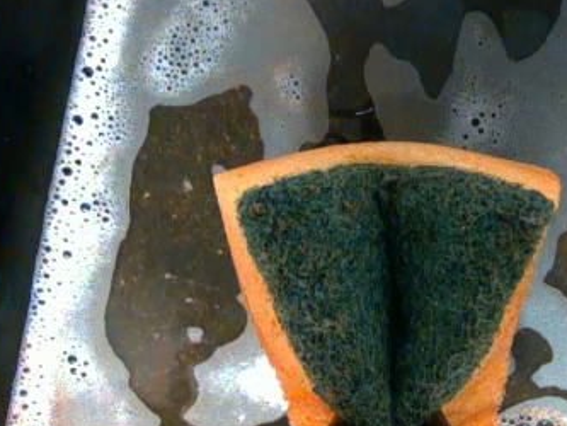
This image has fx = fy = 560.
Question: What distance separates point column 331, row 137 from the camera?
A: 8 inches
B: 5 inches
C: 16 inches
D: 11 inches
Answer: B

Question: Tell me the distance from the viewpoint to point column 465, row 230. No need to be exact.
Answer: 3 inches

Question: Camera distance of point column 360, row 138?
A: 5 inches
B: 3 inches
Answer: A

